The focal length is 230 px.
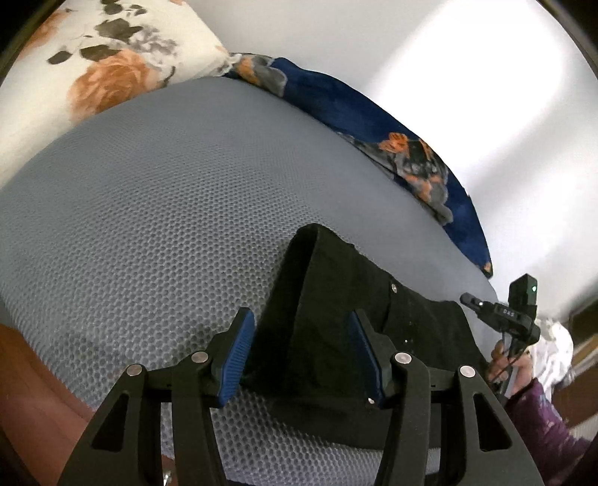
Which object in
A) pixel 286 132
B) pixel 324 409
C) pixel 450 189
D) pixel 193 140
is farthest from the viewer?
pixel 450 189

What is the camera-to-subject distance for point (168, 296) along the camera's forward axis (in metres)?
0.143

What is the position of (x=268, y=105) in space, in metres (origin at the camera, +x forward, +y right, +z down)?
(0.393, -0.060, -0.296)

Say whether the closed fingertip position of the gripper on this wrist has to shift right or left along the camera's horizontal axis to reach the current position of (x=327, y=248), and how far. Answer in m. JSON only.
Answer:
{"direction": "right", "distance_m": 0.023}

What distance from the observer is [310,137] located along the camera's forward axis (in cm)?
39.8

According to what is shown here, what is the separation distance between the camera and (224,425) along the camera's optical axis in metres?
0.114

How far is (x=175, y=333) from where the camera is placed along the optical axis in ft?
0.435

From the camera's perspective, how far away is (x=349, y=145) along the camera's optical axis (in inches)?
18.95

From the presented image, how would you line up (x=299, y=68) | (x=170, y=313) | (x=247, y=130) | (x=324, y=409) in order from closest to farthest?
(x=324, y=409)
(x=170, y=313)
(x=247, y=130)
(x=299, y=68)

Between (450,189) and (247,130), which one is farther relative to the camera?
(450,189)

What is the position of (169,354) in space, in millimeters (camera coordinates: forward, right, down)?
(124, -85, 66)

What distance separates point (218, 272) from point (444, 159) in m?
0.656

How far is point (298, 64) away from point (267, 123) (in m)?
0.300

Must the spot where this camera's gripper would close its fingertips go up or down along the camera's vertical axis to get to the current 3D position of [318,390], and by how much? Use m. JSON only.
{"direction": "down", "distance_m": 0.044}

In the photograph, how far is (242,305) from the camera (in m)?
0.171

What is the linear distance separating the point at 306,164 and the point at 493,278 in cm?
94.1

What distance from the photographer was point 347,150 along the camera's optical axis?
457mm

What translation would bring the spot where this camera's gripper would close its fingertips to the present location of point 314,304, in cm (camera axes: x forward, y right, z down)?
(1.9, 1.1, -0.1)

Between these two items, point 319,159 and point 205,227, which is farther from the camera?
point 319,159

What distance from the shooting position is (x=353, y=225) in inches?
12.16

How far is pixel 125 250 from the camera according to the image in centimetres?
13.8

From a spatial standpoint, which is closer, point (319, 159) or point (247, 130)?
point (247, 130)

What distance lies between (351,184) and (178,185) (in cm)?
27.9

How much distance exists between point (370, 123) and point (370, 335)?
50.3cm

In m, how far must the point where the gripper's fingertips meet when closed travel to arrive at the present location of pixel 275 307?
0.030

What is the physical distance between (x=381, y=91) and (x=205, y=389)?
653 millimetres

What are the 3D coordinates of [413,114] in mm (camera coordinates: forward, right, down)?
(471, 302, -366)
